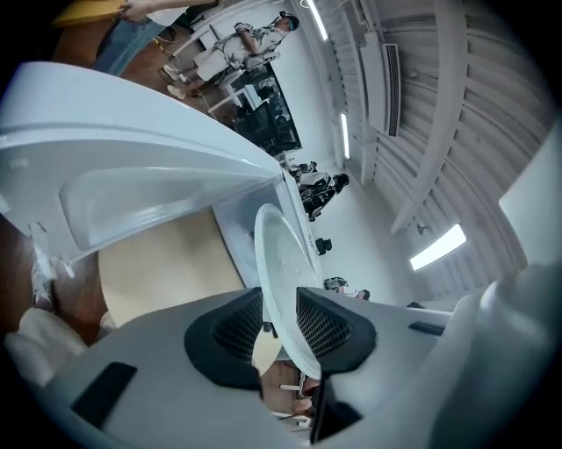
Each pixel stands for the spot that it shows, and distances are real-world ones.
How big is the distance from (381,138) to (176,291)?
11.985ft

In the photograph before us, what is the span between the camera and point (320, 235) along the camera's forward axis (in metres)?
3.272

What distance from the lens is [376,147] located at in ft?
8.136

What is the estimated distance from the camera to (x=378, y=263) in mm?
2417

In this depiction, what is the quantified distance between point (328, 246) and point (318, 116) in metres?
3.704

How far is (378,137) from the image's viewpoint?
2243mm

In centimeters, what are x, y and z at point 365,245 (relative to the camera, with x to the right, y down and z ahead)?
(189.7, 51.0, 270.0)

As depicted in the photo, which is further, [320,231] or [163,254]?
[320,231]

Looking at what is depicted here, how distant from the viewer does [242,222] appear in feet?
1.592

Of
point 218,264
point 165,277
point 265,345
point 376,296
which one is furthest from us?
point 376,296

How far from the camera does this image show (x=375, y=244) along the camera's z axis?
262.5cm

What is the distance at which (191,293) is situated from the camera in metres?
0.253

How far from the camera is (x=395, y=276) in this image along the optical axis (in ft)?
6.986

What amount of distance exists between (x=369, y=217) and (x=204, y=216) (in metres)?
3.544

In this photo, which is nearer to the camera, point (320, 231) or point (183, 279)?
point (183, 279)

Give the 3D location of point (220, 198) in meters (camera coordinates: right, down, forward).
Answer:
(-0.165, -0.068, 0.339)

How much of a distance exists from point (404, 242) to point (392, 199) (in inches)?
41.22

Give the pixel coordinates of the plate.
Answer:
(277, 264)
